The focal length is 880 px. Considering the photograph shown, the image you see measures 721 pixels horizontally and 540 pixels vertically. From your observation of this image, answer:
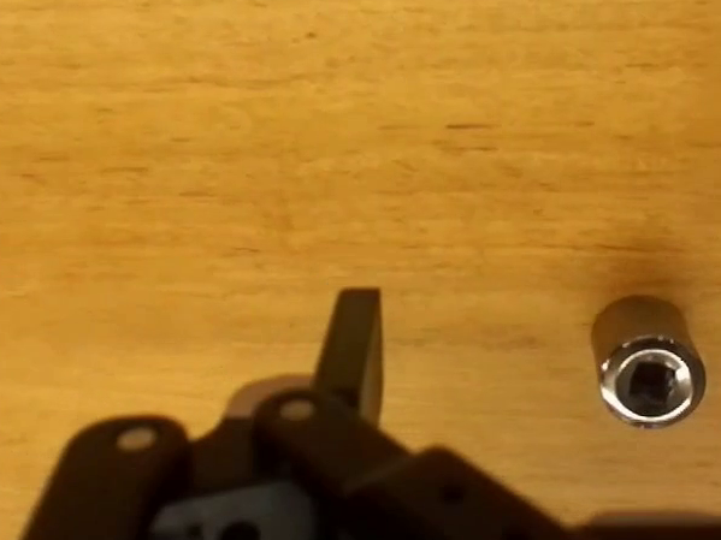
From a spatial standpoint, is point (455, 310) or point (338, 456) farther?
point (455, 310)

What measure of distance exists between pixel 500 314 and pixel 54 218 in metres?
0.129

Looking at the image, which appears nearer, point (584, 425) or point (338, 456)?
point (338, 456)

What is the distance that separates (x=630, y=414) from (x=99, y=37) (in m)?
0.170

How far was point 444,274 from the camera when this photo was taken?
247mm

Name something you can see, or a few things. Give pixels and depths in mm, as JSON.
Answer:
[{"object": "socket", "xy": [648, 363], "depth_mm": 218}]

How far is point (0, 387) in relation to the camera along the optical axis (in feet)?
0.936

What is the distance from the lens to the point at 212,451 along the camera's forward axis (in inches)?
4.62

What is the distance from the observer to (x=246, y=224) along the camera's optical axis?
0.252 metres

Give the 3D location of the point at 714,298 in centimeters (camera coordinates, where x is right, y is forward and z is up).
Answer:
(9.7, 23.5, -0.8)

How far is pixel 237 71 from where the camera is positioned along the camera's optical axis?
23.7cm

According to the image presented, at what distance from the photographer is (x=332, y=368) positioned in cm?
12.9

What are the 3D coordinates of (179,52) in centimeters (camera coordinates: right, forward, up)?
(-4.7, 23.8, 5.8)

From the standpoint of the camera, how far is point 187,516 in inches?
4.34

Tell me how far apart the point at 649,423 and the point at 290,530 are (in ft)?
0.429

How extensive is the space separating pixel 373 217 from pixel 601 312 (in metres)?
0.069

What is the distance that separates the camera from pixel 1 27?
245mm

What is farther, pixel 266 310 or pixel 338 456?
pixel 266 310
